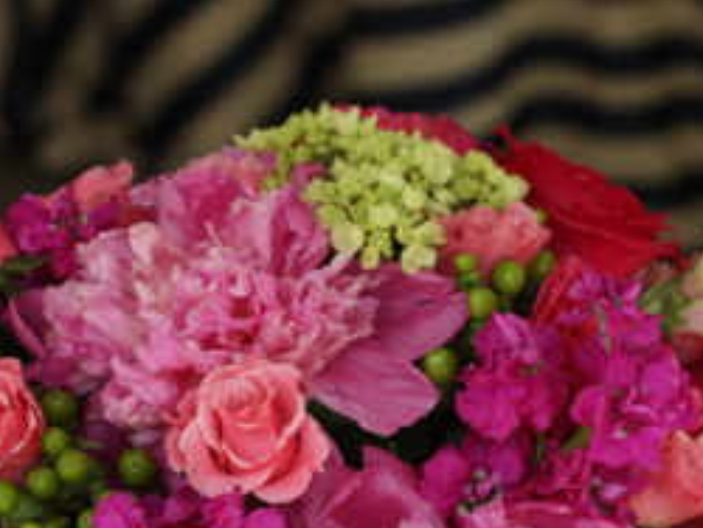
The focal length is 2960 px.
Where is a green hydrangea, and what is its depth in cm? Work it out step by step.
Pixel: (383, 183)
Edges: (240, 141), (524, 198)
Size in pixels = sqrt((524 - 240)**2 + (198 - 141)**2) = 290 px
True size ~ 9.2 cm
Depth = focal length * true size / size in pixels = 2960 * 9.2 / 290 = 93.9 cm
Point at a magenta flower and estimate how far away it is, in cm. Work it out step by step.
Pixel: (237, 310)
Edges: (23, 299), (462, 321)
Size in pixels = sqrt((462 - 23)**2 + (321 - 299)**2) = 440 px
True size ~ 13.5 cm
Depth = focal length * true size / size in pixels = 2960 * 13.5 / 440 = 90.8 cm
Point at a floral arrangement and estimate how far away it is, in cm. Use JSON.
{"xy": [307, 512], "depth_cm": 91.2}
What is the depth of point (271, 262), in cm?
91.1
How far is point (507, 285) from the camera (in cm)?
93.6
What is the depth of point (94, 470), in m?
0.92
